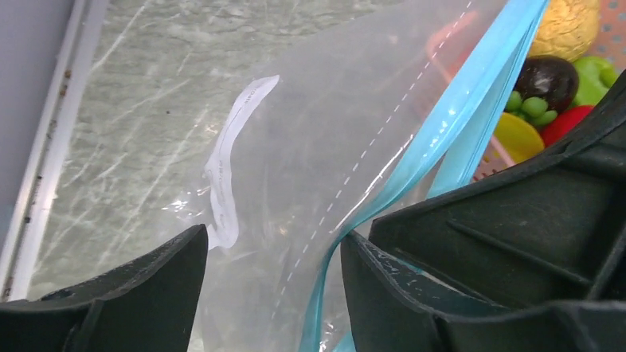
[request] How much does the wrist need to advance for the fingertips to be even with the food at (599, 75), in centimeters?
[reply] 23.1 cm
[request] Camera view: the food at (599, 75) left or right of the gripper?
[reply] right
